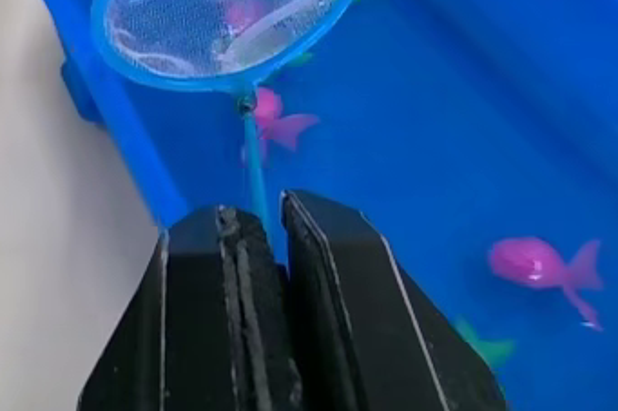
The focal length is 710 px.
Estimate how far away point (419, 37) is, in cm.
31.3
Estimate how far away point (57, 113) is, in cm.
32.1
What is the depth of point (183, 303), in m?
0.066
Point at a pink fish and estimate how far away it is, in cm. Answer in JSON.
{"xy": [519, 259], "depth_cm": 23.5}
